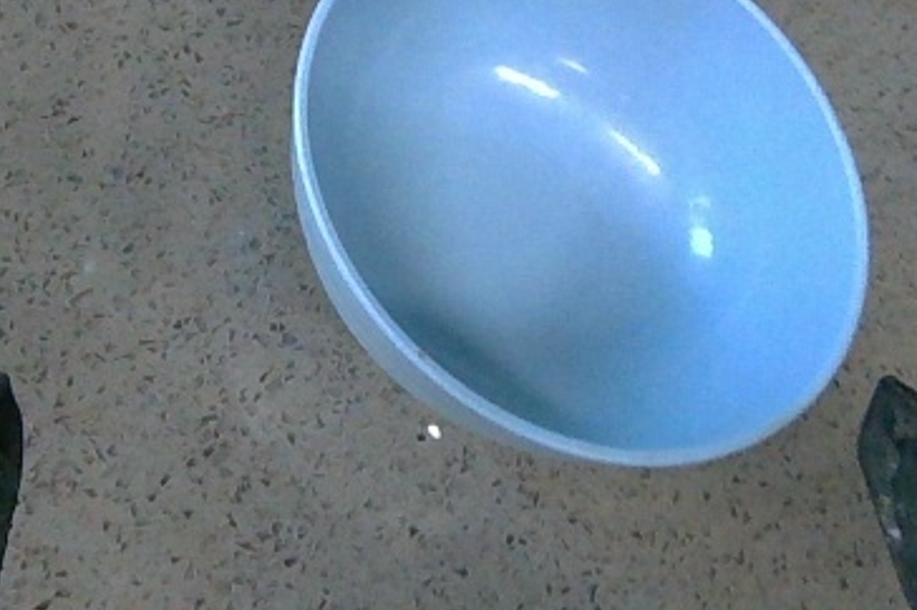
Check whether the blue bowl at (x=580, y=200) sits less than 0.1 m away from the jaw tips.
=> no
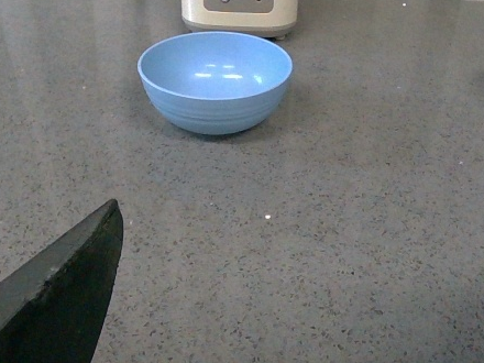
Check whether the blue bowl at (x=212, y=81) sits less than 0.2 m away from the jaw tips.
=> no
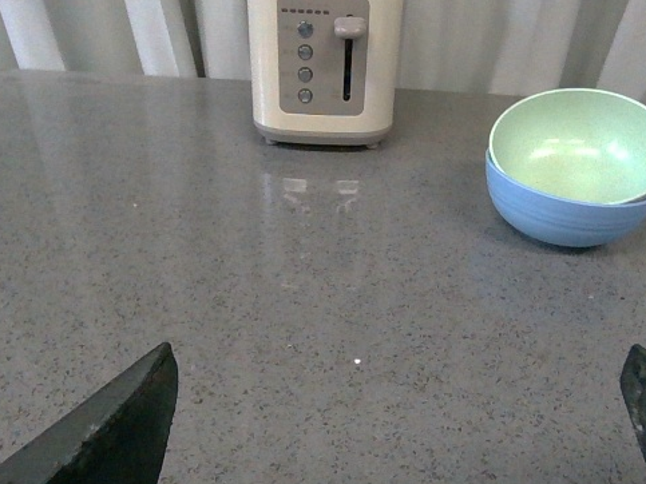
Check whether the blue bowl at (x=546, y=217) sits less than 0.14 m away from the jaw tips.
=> no
